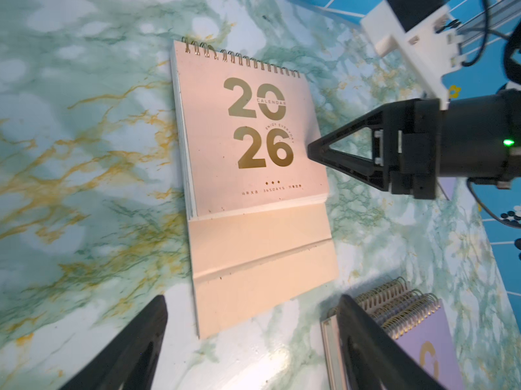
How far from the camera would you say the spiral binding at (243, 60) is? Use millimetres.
Its depth is about 220 millimetres.
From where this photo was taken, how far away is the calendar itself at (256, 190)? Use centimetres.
Roughly 19.4 centimetres.
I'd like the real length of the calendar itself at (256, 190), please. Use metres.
About 0.226 metres, I think.
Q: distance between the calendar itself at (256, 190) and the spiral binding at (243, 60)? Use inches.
I'd say 4.9 inches.
